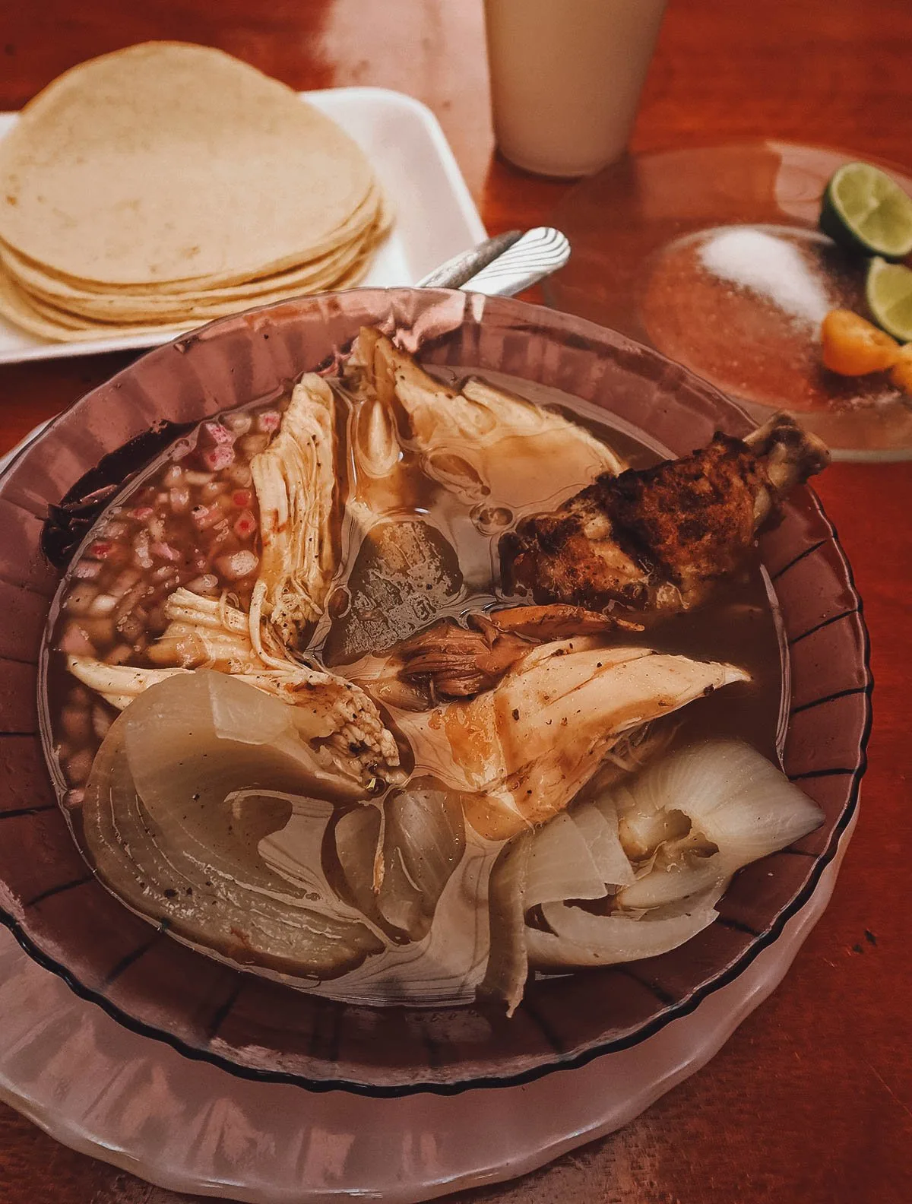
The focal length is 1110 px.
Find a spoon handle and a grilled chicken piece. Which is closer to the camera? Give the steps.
Spoon handle: pixel (503, 263), depth ≈ 41.9 cm
Grilled chicken piece: pixel (550, 727), depth ≈ 27.8 cm
Comparison: 27.8 < 41.9
Answer: grilled chicken piece
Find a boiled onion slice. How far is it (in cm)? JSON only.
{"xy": [223, 825], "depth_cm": 26.6}
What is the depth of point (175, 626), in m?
0.307
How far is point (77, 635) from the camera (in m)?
0.304
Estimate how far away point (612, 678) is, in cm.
28.2
